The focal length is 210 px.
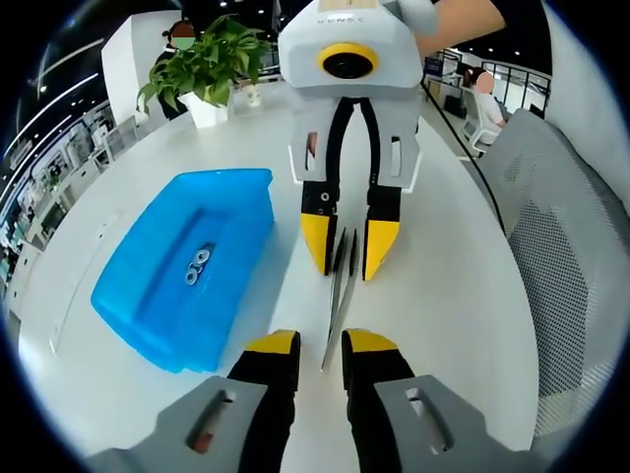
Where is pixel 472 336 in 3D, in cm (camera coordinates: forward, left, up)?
(11.2, -11.7, -7.6)

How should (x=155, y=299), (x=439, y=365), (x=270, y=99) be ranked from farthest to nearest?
1. (x=270, y=99)
2. (x=155, y=299)
3. (x=439, y=365)

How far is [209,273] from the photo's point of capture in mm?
105

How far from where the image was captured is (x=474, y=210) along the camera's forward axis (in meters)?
0.204

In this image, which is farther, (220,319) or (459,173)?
(459,173)

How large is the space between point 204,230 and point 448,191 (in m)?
0.296

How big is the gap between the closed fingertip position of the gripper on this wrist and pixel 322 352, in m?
0.016

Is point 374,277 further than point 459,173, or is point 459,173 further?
point 459,173

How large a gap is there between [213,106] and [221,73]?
0.122 meters

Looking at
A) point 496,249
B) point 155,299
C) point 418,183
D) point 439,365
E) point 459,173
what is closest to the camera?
point 439,365

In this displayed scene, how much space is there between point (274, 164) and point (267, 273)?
182 millimetres

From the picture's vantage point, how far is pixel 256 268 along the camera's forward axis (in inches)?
6.53

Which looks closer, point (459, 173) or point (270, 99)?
point (459, 173)

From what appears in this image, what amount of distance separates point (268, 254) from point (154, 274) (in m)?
0.122

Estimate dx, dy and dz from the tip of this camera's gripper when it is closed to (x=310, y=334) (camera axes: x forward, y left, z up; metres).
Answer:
(0.013, 0.009, -0.007)

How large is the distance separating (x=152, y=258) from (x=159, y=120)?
2787mm

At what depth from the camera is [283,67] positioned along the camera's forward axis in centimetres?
7.7

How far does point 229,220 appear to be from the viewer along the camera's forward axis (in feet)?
0.671

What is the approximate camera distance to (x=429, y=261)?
0.162 meters

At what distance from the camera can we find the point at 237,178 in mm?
176

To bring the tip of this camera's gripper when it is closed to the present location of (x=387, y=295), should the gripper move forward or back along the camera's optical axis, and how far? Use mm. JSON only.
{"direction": "forward", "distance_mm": 29}

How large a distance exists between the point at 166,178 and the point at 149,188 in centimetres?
4.2

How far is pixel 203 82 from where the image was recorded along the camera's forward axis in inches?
13.47

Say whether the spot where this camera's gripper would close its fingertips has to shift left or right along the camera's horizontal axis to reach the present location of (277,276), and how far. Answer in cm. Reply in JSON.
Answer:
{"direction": "left", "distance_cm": 3.6}

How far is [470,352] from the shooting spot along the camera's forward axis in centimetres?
10.4

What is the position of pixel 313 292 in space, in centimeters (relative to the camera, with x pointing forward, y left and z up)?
(15.0, 0.4, -4.1)

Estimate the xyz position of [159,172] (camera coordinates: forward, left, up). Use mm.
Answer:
(317, 324, 131)
